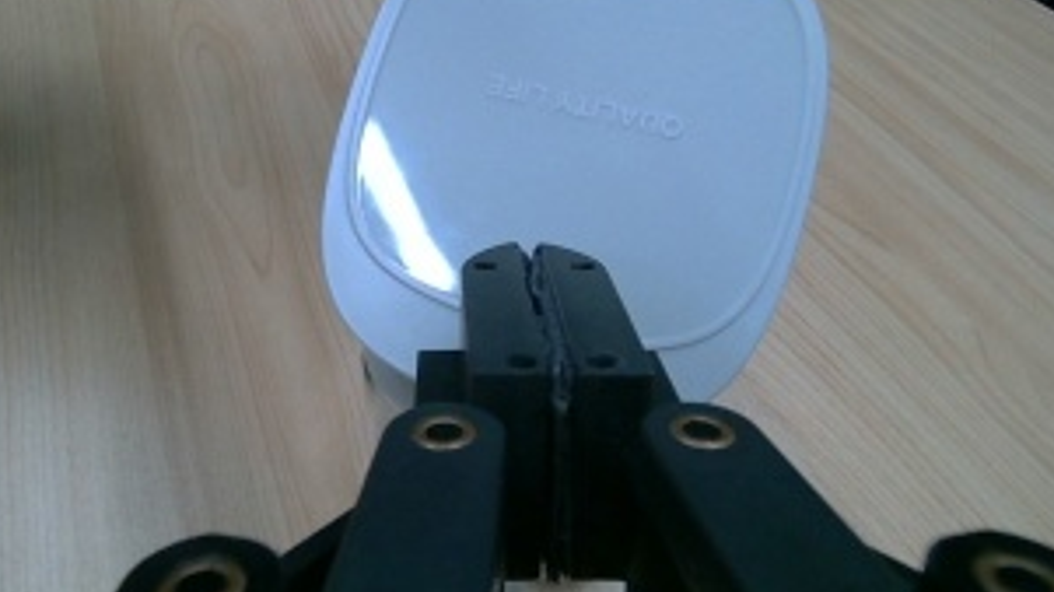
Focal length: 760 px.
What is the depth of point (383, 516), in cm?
6.2
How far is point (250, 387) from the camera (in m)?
0.23
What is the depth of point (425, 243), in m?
0.12
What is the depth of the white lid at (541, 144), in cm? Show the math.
True span ≈ 7.3 cm
Edges: (348, 112), (810, 189)
Apparent span = √((810 − 348)² + (189 − 112)²) = 468 px
Distance = focal length × true span ÷ apparent span = 760 × 7.3 ÷ 468 = 11.9 cm
